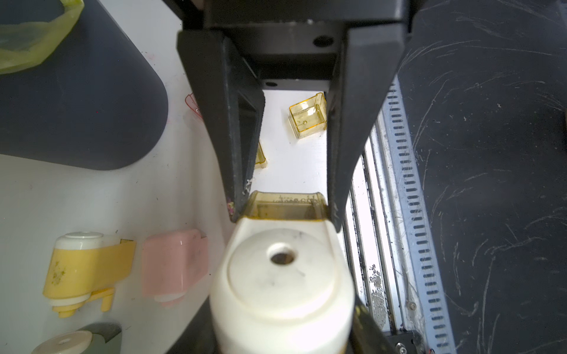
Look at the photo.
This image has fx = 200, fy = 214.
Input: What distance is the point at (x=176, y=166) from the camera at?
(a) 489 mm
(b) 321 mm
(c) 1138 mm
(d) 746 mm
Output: b
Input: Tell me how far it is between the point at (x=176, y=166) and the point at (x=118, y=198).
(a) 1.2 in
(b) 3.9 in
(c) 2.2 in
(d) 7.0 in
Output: b
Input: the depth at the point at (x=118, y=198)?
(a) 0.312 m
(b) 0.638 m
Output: a
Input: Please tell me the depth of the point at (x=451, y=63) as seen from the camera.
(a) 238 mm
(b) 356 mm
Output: b
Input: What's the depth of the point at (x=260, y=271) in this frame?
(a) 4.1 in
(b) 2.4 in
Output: b
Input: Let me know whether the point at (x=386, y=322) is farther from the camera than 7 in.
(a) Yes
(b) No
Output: a
